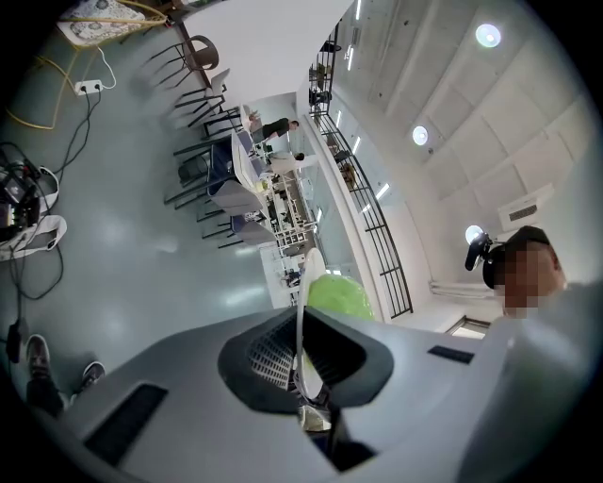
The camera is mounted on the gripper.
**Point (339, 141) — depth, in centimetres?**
~454.9 cm.

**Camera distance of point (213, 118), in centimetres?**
~212.0 cm.

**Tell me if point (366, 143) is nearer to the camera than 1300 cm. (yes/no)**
Yes.

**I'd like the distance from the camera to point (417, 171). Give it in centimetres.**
~387.7 cm.

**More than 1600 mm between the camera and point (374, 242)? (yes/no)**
Yes.

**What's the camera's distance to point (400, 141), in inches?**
~165.3 in.

